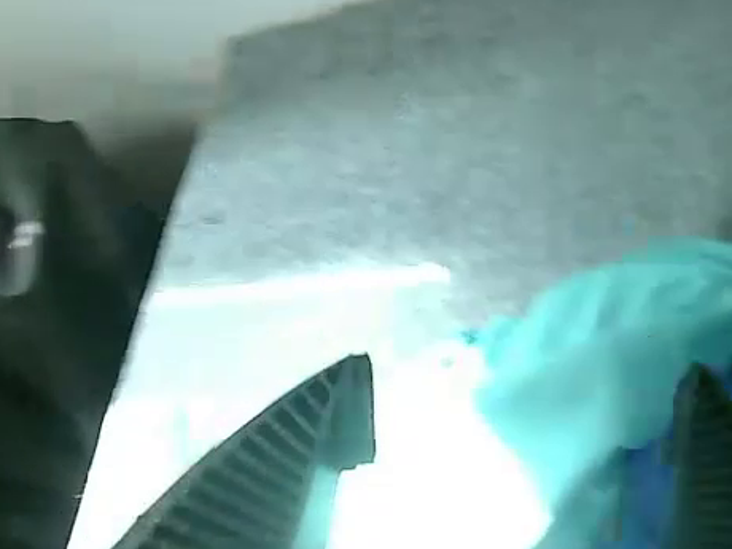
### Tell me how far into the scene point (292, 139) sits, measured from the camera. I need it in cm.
about 52 cm

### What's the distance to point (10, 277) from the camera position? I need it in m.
about 0.49 m

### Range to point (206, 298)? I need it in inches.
about 20 in

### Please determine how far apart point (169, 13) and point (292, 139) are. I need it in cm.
about 18 cm

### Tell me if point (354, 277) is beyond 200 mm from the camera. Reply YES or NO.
YES

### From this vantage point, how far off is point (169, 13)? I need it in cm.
about 61 cm

